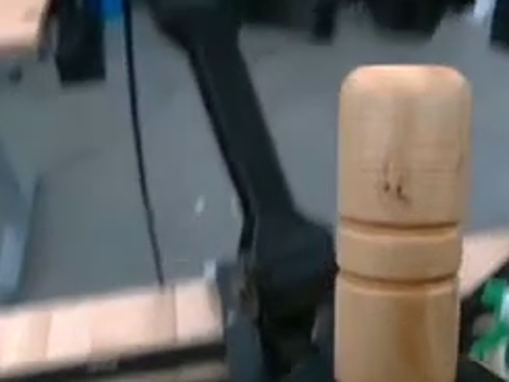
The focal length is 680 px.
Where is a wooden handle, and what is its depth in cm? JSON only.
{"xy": [404, 117], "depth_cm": 8.1}
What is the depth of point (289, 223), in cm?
57.0
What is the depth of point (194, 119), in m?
2.940
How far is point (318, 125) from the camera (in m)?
2.917
